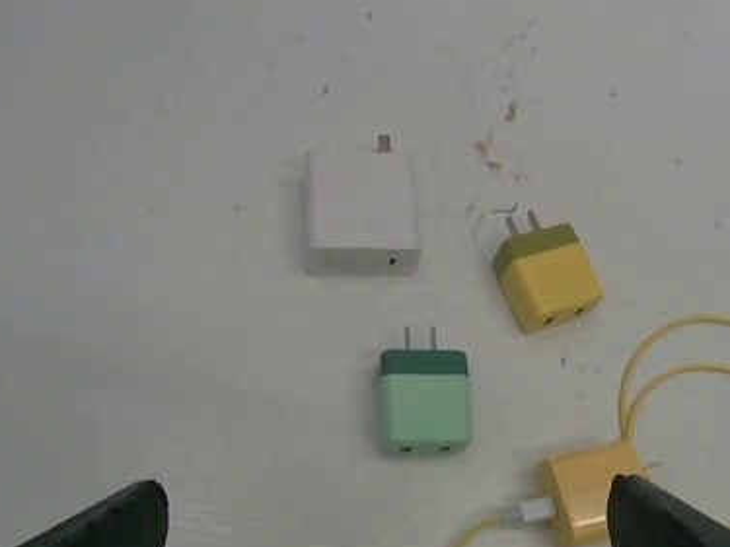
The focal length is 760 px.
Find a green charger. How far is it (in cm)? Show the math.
Position in the image: (423, 405)
Endpoints: (421, 348), (427, 455)
Apparent span = √((427 - 421)² + (455 - 348)²) = 107 px
True span ≈ 4.9 cm
Depth = focal length · true span / apparent span = 760 · 4.9 / 107 = 34.8 cm
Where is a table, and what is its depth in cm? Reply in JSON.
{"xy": [90, 281], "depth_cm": 36.0}
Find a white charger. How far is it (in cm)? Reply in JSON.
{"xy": [363, 213], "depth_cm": 36.7}
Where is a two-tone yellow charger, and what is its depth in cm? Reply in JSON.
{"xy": [546, 273], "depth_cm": 37.4}
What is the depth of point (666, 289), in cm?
41.5
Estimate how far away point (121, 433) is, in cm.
33.8
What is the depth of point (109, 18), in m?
0.416
